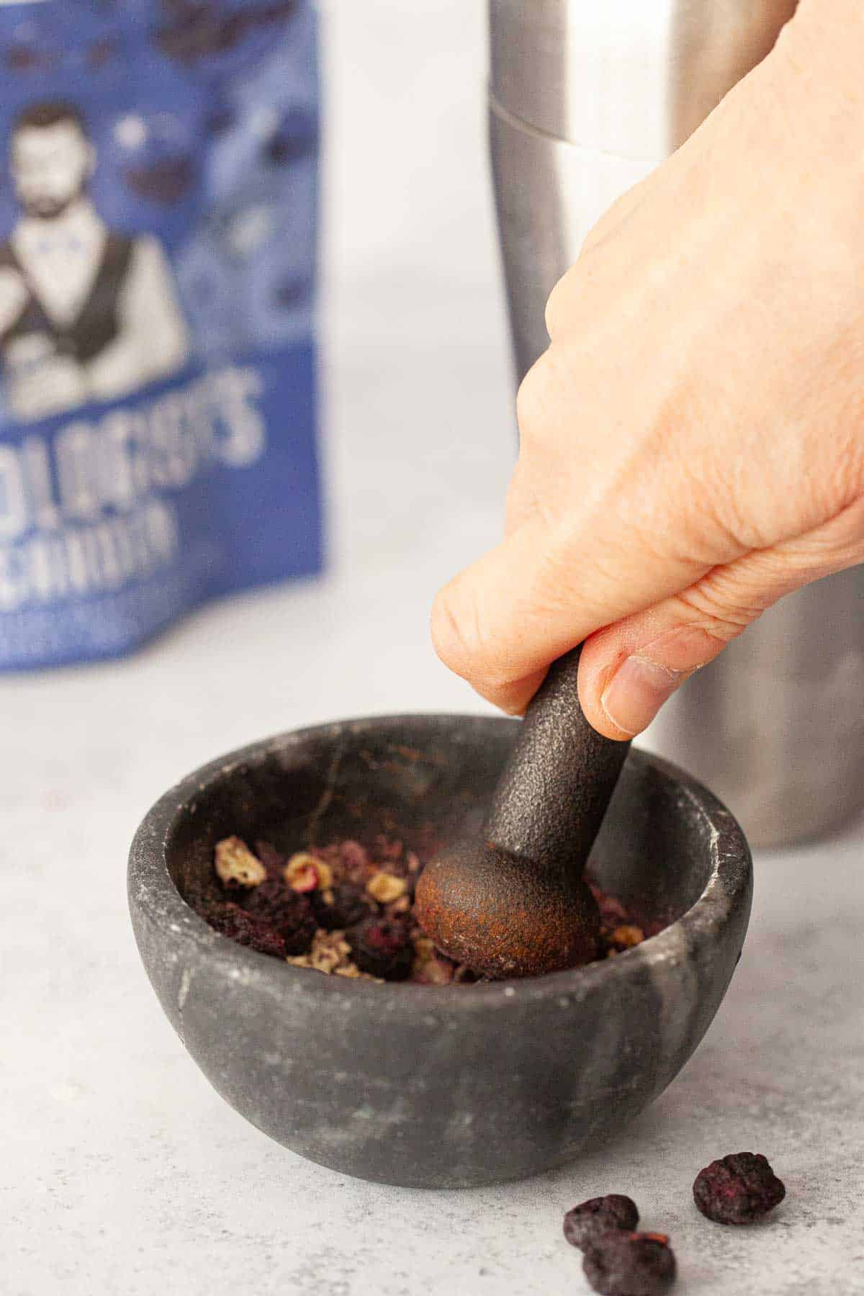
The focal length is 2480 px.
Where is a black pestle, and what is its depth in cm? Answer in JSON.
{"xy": [530, 848], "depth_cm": 43.3}
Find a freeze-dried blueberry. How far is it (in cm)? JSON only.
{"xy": [737, 1189], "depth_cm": 40.5}
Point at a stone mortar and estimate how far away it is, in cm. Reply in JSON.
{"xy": [444, 1037], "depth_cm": 37.8}
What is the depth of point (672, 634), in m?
0.410
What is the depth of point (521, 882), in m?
0.425
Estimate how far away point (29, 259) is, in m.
0.572
